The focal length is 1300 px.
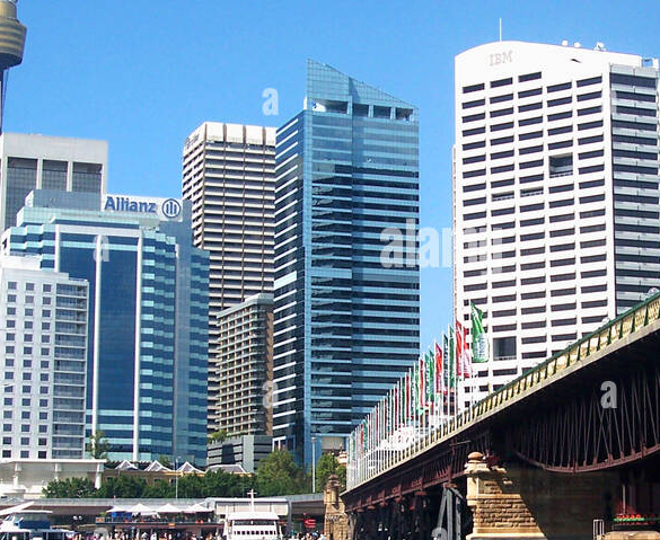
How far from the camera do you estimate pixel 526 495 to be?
78.6 metres

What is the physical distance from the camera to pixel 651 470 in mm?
63740

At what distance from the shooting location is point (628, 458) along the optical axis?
53.7m

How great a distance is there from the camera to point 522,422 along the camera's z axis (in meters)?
77.9

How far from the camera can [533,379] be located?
233 feet

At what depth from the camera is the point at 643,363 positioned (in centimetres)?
5183
